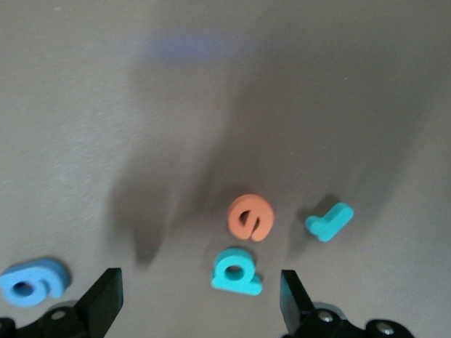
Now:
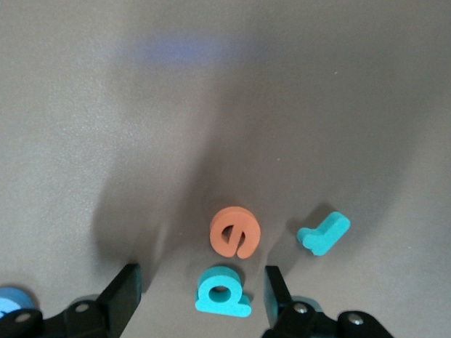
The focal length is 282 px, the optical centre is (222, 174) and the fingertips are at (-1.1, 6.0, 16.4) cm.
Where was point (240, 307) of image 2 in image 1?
[251, 286]
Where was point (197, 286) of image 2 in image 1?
[213, 265]
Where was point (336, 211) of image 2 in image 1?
[341, 202]
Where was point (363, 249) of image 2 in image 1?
[364, 237]
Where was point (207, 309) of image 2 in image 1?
[222, 286]
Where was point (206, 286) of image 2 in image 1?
[222, 266]
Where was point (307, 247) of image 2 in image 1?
[314, 234]
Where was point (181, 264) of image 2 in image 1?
[199, 245]
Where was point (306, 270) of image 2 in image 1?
[311, 254]
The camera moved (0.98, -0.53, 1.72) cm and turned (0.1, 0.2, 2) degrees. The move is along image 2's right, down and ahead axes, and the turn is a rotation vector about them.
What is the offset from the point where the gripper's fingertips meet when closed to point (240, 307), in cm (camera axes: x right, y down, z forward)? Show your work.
Match in image 1: (251, 286)
Lens distortion: small
Without the rotation = (251, 286) rotated by (-0.1, -0.2, -2) degrees = (254, 285)
Disparity in y = 285 - 307 = -22 px
Pixels from centre = 285 - 174 = 111 px
Depth = (focal length × move down - pixels from centre × move ahead) / disparity = (282 × (-0.53) - 111 × 1.72) / (-22) = (-149.46 - 190.92) / (-22) = -340.38 / (-22) = 15.5 cm
Right of the camera = (x - centre x) × depth / focal length = (240 - 222) × 15.5 / 282 = 1.0 cm
Down from the camera = (y - centre y) × depth / focal length = (307 - 174) × 15.5 / 282 = 7.3 cm
From the fingertips = (right, down, depth) - fingertips = (1.0, 7.3, 15.5) - (-1.1, 6.0, 16.4) = (2.1, 1.3, -0.9) cm
If I closed now, would that point be between the fingertips? maybe
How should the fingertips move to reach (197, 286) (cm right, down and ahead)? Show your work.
Match in image 1: (213, 265)
Lens distortion: small
Without the rotation = (213, 265) rotated by (-0.1, -0.2, -2) degrees = (215, 266)
Disparity in y = 266 - 286 = -20 px
Pixels from centre = 266 - 174 = 92 px
Depth = (focal length × move down - pixels from centre × move ahead) / disparity = (282 × (-0.53) - 92 × 1.72) / (-20) = (-149.46 - 158.24) / (-20) = -307.7 / (-20) = 15.4 cm
Right of the camera = (x - centre x) × depth / focal length = (197 - 222) × 15.4 / 282 = -1.4 cm
Down from the camera = (y - centre y) × depth / focal length = (286 - 174) × 15.4 / 282 = 6.1 cm
From the fingertips = (right, down, depth) - fingertips = (-1.4, 6.1, 15.4) - (-1.1, 6.0, 16.4) = (-0.3, 0.1, -1.0) cm
If I closed now, would that point be between the fingertips? yes
